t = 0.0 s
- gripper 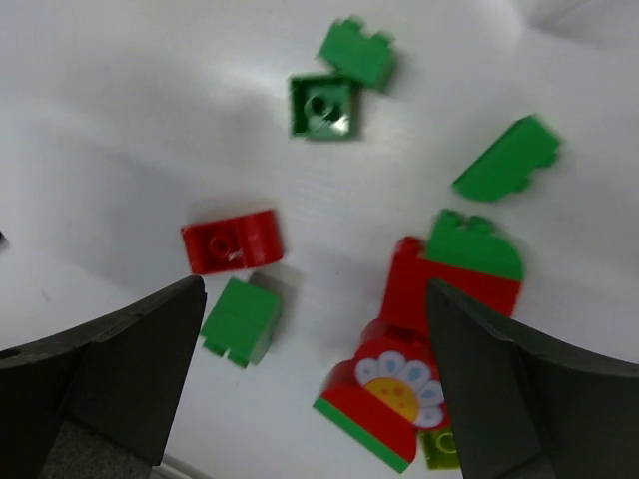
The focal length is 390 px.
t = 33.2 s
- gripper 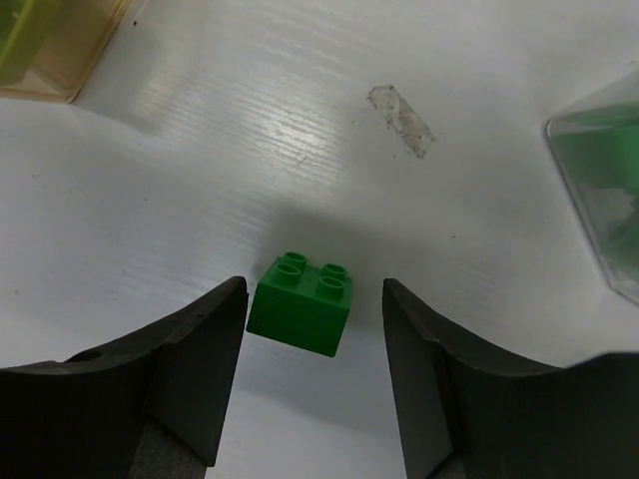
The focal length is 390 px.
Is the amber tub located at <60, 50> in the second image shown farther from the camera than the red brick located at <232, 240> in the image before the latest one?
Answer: No
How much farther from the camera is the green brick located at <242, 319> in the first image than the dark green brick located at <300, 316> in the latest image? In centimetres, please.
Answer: 9.2 centimeters
